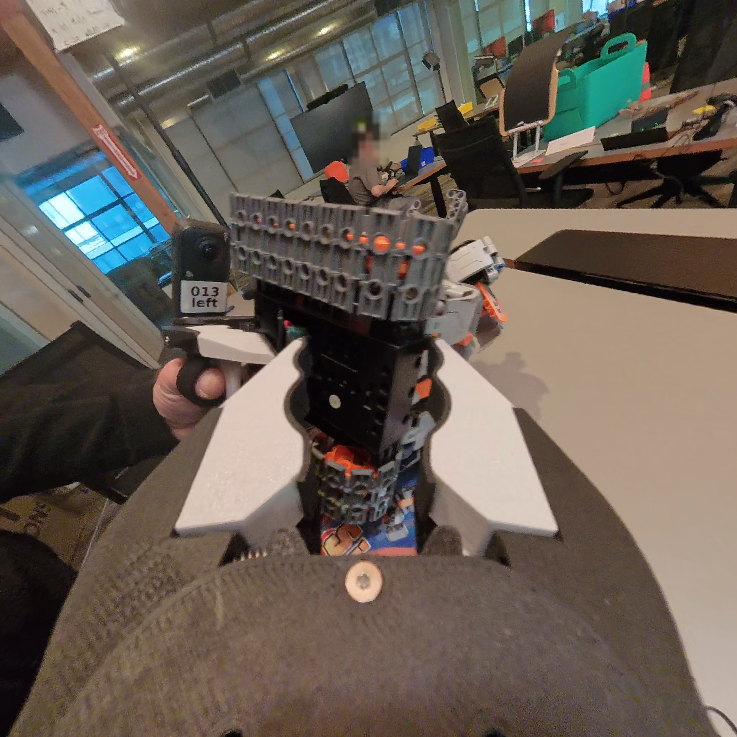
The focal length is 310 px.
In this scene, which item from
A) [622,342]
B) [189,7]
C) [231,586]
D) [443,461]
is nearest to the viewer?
[231,586]

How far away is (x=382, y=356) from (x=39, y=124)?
576.8 centimetres

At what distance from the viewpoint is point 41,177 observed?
3.77 meters

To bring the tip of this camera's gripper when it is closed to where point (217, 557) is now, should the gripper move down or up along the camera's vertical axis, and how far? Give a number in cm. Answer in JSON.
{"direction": "down", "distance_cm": 4.9}

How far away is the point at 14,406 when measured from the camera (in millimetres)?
282

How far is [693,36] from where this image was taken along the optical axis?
168.6 cm

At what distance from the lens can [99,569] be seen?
0.177ft

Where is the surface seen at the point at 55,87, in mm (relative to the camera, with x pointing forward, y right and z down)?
(2626, -2655, -2388)

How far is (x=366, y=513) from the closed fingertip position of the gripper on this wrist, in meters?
0.10

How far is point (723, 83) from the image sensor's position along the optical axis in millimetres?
1430

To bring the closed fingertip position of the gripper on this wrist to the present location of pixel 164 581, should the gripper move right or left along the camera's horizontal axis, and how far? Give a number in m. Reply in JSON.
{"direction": "left", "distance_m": 0.035}

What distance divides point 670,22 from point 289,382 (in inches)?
261.78

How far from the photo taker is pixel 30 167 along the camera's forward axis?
11.892ft

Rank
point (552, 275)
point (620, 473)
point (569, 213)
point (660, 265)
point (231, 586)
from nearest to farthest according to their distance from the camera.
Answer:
point (231, 586) → point (620, 473) → point (660, 265) → point (552, 275) → point (569, 213)

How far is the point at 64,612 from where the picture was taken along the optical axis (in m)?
0.05

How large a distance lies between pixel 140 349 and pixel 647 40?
7.36 meters

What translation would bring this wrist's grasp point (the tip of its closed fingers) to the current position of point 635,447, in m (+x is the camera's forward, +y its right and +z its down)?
(0.064, 0.187, 0.070)

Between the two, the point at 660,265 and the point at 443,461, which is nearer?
the point at 443,461

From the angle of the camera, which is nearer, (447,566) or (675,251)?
(447,566)

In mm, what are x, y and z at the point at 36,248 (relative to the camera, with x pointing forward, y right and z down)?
(3257, -3500, -1264)

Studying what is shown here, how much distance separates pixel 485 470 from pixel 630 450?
21.5 centimetres

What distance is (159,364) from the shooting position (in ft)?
12.29

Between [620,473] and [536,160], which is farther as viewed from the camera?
[536,160]

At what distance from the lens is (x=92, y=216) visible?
4.25m

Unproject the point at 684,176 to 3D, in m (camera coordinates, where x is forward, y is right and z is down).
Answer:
(1.247, 1.277, -0.775)

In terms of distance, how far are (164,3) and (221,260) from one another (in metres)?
5.55

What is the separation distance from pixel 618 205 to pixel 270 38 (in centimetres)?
554.2
